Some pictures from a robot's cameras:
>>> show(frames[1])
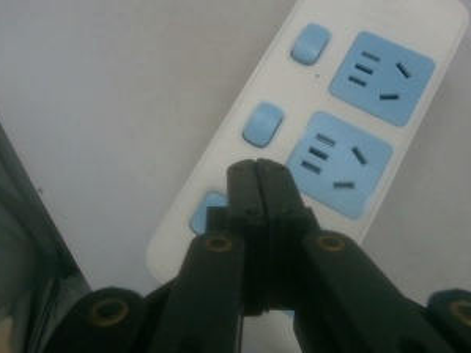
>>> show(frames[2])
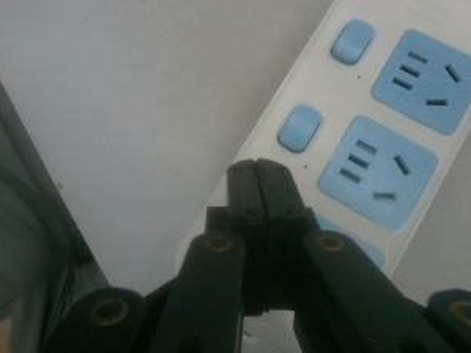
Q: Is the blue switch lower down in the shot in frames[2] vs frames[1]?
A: Yes
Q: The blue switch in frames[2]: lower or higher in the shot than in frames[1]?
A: Lower
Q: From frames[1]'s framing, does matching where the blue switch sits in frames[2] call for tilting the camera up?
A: Yes
